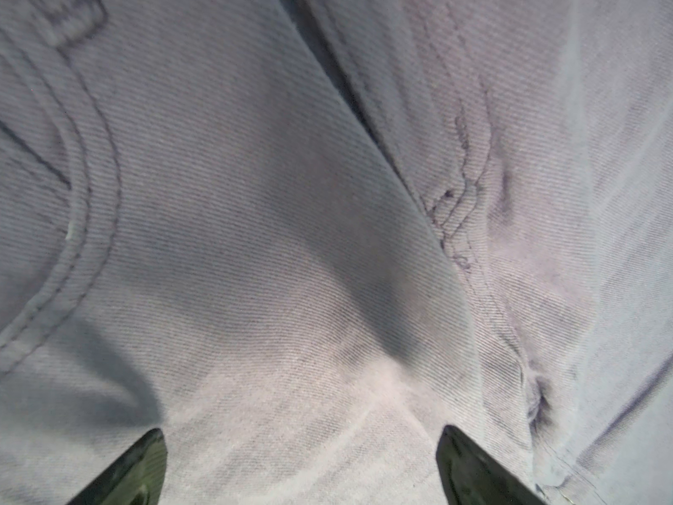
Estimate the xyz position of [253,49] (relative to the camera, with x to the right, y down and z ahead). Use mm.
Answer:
(-23, -51, 77)

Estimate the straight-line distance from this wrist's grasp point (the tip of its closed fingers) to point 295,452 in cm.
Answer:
4.7

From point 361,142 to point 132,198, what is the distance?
70 mm

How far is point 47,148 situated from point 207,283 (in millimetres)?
51

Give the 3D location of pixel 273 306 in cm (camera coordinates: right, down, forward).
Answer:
(-2.4, 1.9, 10.1)

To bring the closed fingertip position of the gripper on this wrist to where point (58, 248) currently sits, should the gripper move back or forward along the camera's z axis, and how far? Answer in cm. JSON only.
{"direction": "back", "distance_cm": 2.5}

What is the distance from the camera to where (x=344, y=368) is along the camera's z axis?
4.86 inches

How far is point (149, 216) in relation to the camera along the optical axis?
7.6cm

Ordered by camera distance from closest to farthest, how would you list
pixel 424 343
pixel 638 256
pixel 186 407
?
pixel 186 407 < pixel 424 343 < pixel 638 256

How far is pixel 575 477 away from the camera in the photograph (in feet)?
0.922

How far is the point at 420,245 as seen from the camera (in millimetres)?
107

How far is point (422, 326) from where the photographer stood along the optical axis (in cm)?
11.7

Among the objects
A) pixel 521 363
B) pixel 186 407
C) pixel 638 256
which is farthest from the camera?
pixel 638 256

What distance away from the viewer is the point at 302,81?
0.084 meters

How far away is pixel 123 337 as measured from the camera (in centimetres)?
8.1

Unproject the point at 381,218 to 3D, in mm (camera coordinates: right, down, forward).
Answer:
(15, -11, 105)

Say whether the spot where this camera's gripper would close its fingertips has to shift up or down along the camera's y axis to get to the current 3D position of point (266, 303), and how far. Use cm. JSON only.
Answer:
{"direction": "up", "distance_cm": 3.7}

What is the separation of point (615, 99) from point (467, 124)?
8.5cm

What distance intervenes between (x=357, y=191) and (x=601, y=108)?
0.125 m

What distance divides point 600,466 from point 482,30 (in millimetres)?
393

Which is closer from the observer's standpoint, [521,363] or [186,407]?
[186,407]

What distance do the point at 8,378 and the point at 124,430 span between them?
1.47 inches

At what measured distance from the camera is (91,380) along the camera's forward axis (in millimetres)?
80

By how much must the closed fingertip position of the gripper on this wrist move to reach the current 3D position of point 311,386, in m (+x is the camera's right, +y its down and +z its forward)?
(0.000, 0.000, 0.027)

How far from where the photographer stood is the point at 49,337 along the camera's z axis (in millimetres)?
72

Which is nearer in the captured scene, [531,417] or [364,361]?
[364,361]

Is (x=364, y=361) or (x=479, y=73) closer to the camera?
(x=479, y=73)
